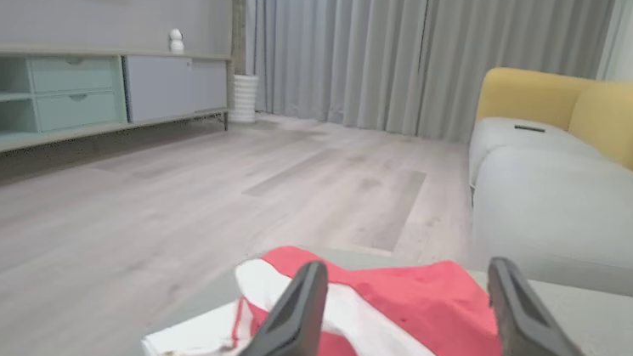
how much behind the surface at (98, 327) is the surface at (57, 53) Around 0.9m, I think.
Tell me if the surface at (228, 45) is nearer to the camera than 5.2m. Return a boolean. true
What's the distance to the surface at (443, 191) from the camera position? Close to 2.1m.
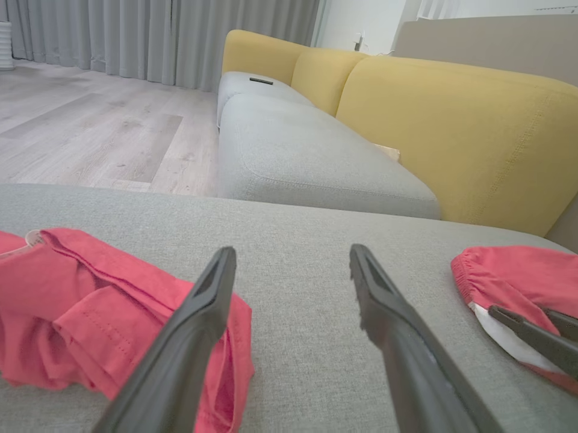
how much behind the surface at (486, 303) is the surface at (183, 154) Around 1.3m, I think.
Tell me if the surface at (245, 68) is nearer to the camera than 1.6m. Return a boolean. false
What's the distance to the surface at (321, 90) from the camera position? Close to 1.9m.
